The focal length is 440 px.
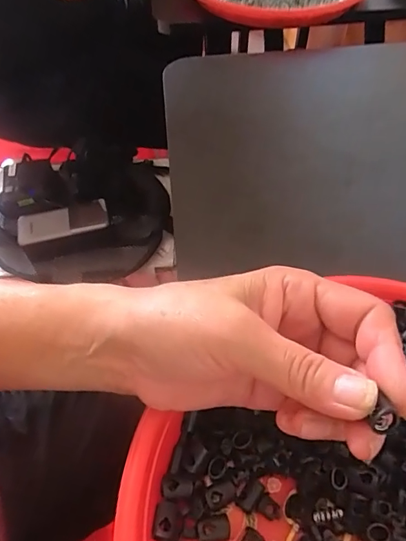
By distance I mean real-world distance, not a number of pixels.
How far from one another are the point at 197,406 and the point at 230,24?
46.2 cm

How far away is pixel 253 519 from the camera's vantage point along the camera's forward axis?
223mm

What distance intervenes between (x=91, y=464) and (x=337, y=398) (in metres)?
0.38

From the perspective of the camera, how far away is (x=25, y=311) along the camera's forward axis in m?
0.24

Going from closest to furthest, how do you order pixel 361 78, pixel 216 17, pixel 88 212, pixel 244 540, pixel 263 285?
pixel 263 285 → pixel 244 540 → pixel 361 78 → pixel 216 17 → pixel 88 212

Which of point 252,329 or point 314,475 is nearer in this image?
point 252,329

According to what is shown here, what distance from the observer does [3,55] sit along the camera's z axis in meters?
0.61

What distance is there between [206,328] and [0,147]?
81.3 cm

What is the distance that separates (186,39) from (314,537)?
50.1 cm

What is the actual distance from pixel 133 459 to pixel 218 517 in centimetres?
4.9

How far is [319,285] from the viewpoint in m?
0.20

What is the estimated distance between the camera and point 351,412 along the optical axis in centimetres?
15.9

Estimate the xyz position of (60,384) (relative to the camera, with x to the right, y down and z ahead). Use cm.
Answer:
(-7.7, 6.1, 24.7)

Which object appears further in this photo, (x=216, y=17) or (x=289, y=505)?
(x=216, y=17)

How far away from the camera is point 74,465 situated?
460mm

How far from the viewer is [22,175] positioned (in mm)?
702

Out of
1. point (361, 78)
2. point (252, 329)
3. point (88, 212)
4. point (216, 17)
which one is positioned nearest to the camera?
point (252, 329)

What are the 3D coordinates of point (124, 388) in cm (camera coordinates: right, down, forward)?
(-3.8, 5.6, 21.9)

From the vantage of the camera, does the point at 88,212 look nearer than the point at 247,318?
No

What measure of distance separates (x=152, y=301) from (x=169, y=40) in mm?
432

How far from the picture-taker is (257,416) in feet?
0.79

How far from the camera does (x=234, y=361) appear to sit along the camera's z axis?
175 millimetres

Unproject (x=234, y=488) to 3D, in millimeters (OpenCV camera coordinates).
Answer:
(16, 106, 227)
